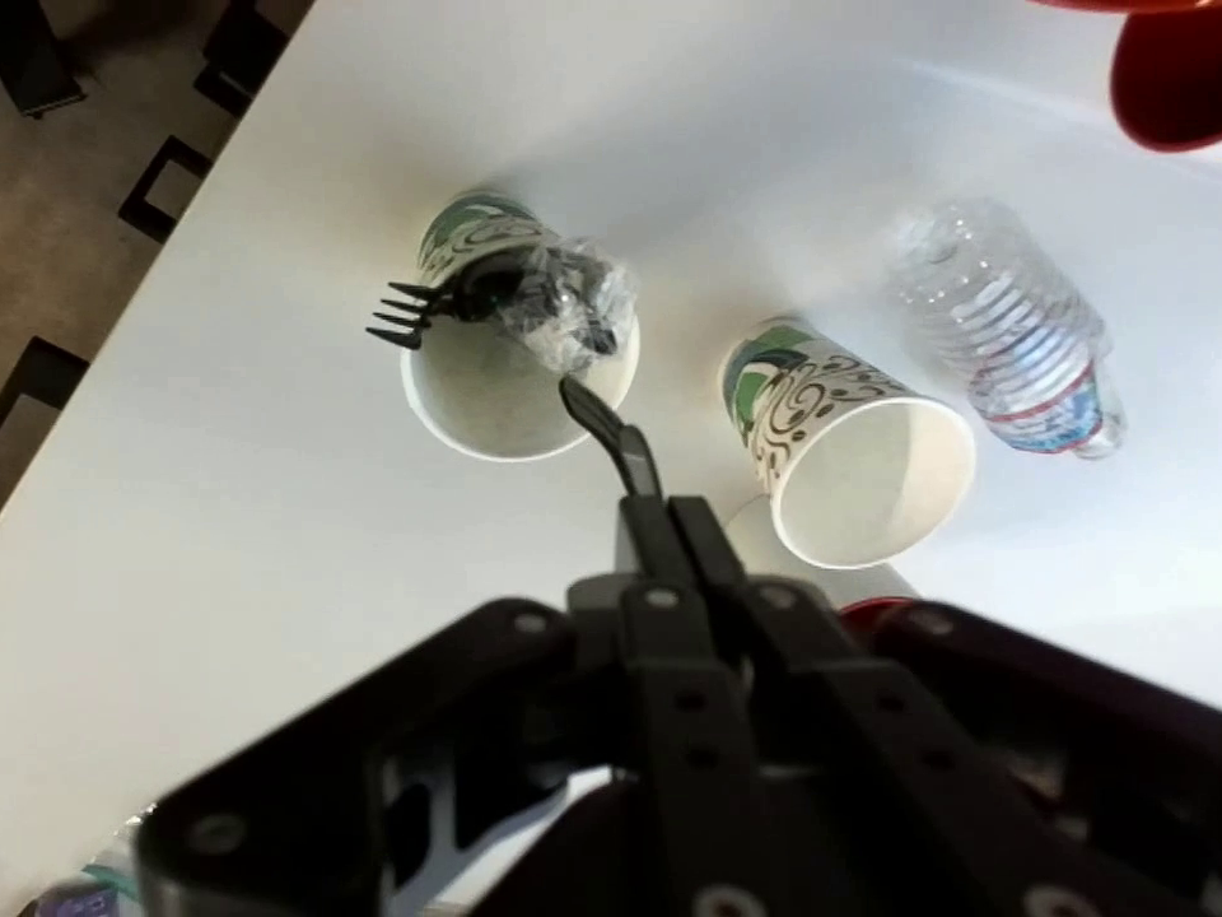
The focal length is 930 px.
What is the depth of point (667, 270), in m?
0.46
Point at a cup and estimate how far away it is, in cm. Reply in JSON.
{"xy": [861, 447], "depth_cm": 44.2}
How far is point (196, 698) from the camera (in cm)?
56.1
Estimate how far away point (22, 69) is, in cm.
105.6
